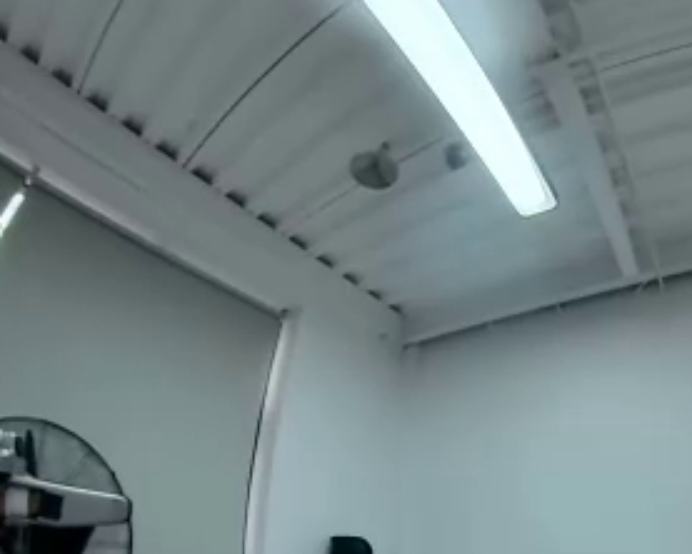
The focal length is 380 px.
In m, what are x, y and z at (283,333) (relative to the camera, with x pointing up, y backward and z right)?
(-0.378, -2.829, -0.442)

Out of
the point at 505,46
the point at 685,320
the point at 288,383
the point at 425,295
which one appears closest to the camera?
the point at 505,46

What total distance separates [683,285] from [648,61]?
144.1 centimetres

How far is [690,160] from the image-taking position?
142.3 centimetres

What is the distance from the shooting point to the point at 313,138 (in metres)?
2.075

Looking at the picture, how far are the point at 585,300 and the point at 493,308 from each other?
0.681m

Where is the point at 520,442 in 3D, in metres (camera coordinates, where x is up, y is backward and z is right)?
(-1.044, -2.074, 1.058)

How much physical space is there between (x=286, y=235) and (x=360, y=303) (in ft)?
2.461

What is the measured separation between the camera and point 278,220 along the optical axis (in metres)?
2.657

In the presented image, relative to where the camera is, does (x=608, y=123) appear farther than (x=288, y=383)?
No

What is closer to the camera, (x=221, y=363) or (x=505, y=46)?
(x=505, y=46)

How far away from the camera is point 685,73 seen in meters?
1.169

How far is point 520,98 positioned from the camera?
1580mm

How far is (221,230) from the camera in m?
2.451

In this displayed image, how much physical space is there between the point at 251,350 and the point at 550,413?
6.619ft

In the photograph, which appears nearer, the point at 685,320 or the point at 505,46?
the point at 505,46

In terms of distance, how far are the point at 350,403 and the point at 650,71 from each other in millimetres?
2639

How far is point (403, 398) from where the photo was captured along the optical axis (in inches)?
120.30

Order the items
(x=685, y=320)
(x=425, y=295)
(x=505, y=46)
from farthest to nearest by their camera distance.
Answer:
(x=425, y=295)
(x=685, y=320)
(x=505, y=46)

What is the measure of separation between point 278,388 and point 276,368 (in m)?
0.175

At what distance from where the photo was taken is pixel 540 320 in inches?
97.42

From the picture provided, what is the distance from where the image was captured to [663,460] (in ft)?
4.384

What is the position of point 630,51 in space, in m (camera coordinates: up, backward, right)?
(1.021, -1.227, 1.003)
